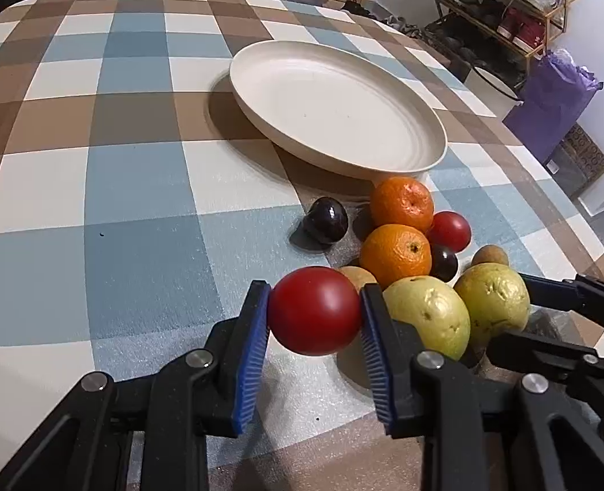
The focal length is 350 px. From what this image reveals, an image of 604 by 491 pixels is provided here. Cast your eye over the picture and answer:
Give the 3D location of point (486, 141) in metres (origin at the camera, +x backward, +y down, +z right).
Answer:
(-0.377, -0.122, 0.226)

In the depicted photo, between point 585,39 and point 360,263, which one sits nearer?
point 360,263

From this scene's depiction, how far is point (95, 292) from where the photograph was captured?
5.78 inches

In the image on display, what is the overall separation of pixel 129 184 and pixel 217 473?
0.160 metres

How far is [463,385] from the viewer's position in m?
0.070

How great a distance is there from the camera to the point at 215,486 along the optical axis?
0.381ft

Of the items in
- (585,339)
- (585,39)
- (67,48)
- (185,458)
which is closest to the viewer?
(185,458)

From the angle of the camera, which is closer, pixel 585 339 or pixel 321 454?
pixel 321 454

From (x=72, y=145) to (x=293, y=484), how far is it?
228 mm

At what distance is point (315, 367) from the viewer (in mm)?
161

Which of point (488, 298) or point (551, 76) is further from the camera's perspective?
point (551, 76)

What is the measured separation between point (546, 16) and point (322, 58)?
138.5 cm

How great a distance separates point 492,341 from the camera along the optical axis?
0.140 meters

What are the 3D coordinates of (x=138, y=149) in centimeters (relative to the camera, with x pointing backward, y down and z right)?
(-20.5, -5.9, -10.6)

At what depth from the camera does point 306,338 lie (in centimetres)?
10.8

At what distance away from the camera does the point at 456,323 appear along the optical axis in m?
0.141

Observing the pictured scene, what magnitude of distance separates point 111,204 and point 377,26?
1.916 ft

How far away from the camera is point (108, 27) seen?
288 mm

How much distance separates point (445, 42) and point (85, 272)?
1831 millimetres

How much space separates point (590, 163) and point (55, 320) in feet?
5.665

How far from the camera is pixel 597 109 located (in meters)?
1.056

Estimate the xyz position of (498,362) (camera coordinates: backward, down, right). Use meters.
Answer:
(-0.139, 0.057, 0.089)

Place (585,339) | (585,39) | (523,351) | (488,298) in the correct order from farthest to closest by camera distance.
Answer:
(585,39), (585,339), (488,298), (523,351)
